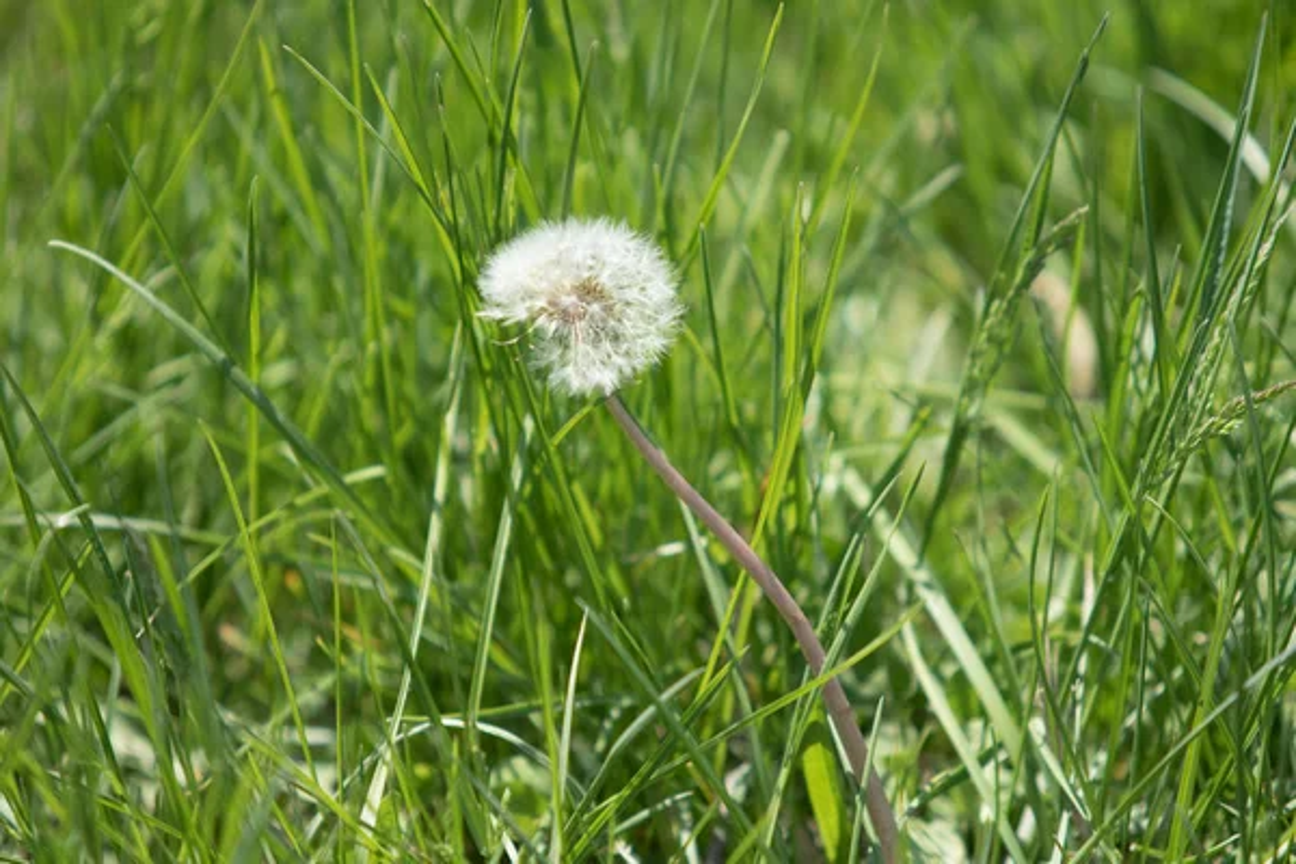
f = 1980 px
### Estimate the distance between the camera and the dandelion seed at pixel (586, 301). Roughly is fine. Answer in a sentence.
It's 42 cm away.

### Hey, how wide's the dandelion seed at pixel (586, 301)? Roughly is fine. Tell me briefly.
4 cm

